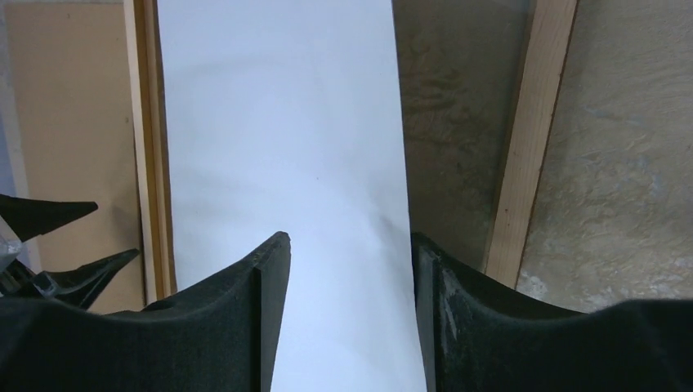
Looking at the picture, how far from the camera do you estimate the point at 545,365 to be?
0.165 feet

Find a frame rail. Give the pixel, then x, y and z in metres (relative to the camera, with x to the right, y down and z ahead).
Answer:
[148, 122], at (-0.186, -0.072, 0.319)

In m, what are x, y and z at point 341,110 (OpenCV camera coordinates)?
(-0.007, -0.057, 0.222)

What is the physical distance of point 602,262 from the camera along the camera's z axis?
16.9 cm

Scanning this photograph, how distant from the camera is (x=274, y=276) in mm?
117

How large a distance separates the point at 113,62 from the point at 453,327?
1.348 ft

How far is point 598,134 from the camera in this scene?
161 mm

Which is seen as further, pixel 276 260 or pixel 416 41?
pixel 416 41

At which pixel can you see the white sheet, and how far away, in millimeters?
[279,107], 250 millimeters

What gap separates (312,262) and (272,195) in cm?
5.9

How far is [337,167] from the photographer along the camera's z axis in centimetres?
23.2

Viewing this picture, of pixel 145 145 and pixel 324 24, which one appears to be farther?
pixel 145 145

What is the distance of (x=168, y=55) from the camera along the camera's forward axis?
306mm

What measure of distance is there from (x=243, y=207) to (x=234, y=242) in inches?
1.48

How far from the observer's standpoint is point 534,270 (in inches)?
7.34

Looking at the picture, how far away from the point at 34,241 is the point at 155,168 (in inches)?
16.52

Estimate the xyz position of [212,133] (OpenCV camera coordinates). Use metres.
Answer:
(-0.117, -0.057, 0.295)

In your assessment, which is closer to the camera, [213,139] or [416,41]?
[416,41]

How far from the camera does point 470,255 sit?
202 millimetres
